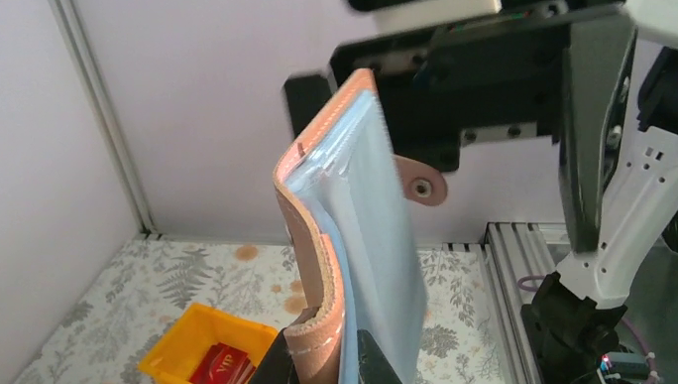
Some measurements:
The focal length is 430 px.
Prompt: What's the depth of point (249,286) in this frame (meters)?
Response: It's 0.749 m away.

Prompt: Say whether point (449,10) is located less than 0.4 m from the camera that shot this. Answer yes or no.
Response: Yes.

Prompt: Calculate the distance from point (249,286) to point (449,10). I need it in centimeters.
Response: Looks like 65.2 cm.

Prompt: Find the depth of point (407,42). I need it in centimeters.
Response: Roughly 18.9 cm.

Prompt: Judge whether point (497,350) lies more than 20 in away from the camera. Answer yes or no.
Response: Yes.

